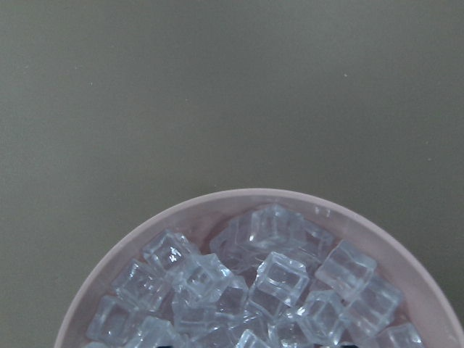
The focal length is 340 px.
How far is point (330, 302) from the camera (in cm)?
20.6
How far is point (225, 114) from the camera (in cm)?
27.5
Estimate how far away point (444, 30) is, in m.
0.28
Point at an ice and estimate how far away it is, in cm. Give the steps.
Pixel: (346, 270)
Endpoints: (333, 288), (360, 252)
Apparent span = sqrt((360 - 333)**2 + (288 - 252)**2) = 45 px
Actual span ~ 2.8 cm
Distance = focal length * actual span / apparent span = 340 * 2.8 / 45 = 21.2 cm
